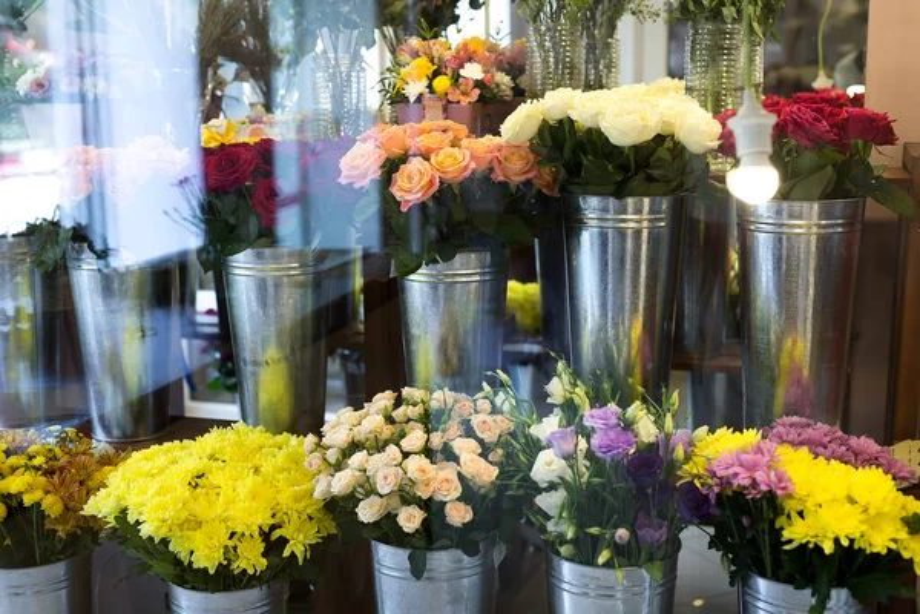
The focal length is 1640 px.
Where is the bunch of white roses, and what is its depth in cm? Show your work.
Position in the image: (621, 115)
Opposite edges: (511, 114), (718, 122)
Span in pixels = sqrt((718 - 511)^2 + (122 - 114)^2) = 207 px
Actual span ≈ 36.3 cm
Depth = focal length * actual span / span in pixels = 1640 * 36.3 / 207 = 287.6 cm
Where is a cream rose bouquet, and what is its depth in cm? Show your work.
Position in the image: (618, 138)
Opposite edges: (502, 131), (716, 145)
Span in pixels = sqrt((716 - 502)^2 + (145 - 131)^2) = 214 px
Actual span ≈ 38.0 cm
Depth = focal length * actual span / span in pixels = 1640 * 38.0 / 214 = 291.2 cm
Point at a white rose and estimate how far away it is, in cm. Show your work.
Position in the image: (630, 123)
Opposite edges: (600, 128), (661, 118)
Span in pixels = sqrt((661 - 600)^2 + (128 - 118)^2) = 62 px
Actual span ≈ 10.7 cm
Depth = focal length * actual span / span in pixels = 1640 * 10.7 / 62 = 283.0 cm
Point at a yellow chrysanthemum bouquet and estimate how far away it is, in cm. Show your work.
Position in the image: (218, 510)
Opposite edges: (86, 510), (331, 519)
Span in pixels = sqrt((331 - 86)^2 + (519 - 510)^2) = 245 px
Actual span ≈ 41.0 cm
Depth = focal length * actual span / span in pixels = 1640 * 41.0 / 245 = 274.4 cm
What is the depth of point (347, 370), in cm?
321.9
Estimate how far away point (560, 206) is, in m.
2.991
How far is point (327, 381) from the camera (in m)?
3.219
